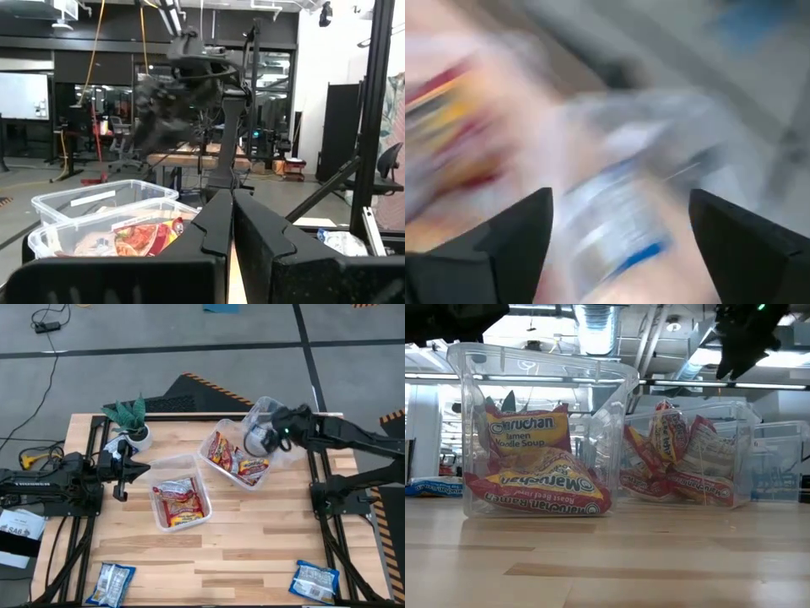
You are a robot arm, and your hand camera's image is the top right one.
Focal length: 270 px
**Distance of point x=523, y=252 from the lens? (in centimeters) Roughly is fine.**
7 centimeters

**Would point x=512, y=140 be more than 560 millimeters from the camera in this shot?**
no

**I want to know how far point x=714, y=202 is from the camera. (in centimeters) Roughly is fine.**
9 centimeters

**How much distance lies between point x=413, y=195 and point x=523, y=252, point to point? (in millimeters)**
197 millimeters

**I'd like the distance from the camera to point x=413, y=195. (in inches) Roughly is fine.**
9 inches

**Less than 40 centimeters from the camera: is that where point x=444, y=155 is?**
yes

